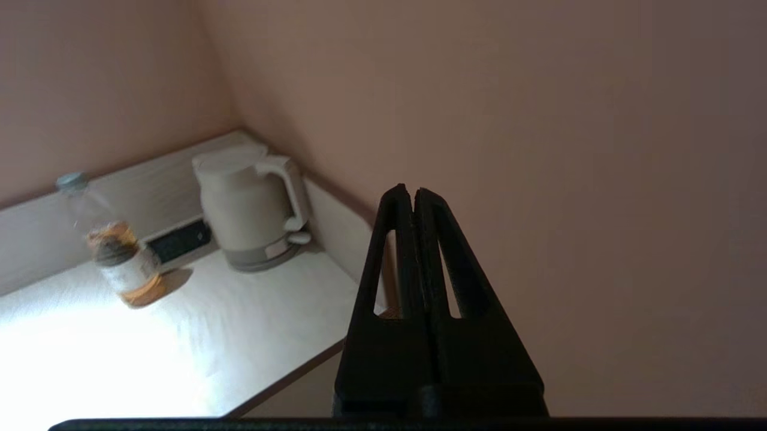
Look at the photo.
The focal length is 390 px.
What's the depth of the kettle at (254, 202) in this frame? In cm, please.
I'd estimate 60.7 cm.

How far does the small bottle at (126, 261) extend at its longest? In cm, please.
Looks like 23.0 cm.

